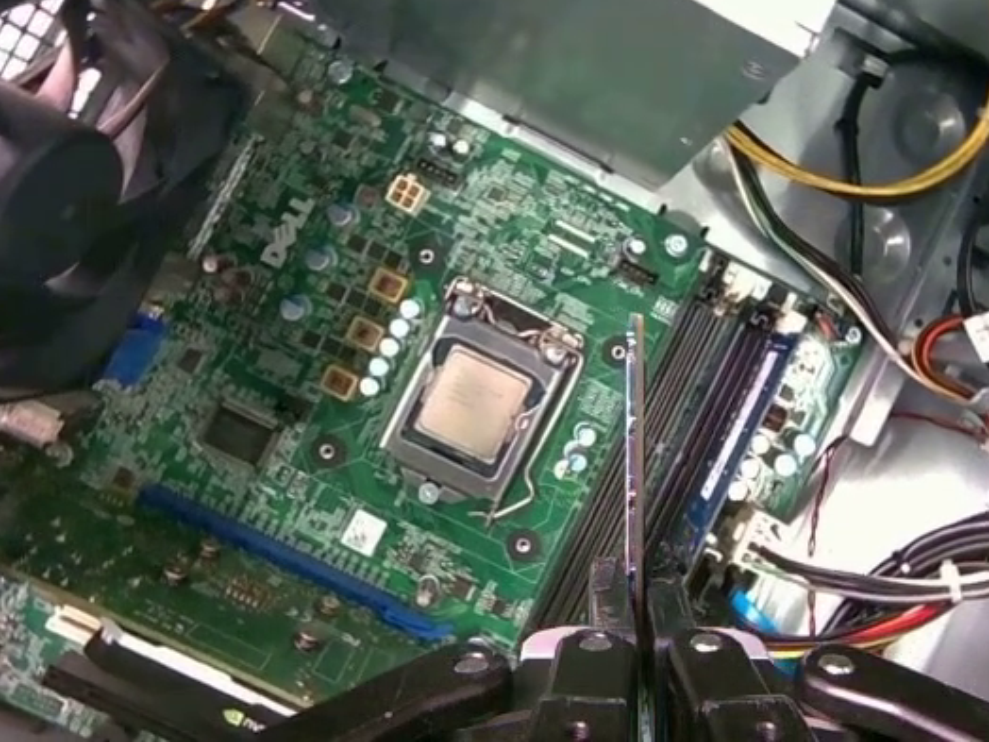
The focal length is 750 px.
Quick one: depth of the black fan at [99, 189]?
It's roughly 16.5 cm from the lens.

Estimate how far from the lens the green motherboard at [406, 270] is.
It's about 26.1 cm away.

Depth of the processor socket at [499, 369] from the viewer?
25.8 cm, roughly.

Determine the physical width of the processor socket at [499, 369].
The processor socket at [499, 369]: about 4.9 cm.

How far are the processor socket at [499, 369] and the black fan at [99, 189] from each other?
approx 13.1 cm

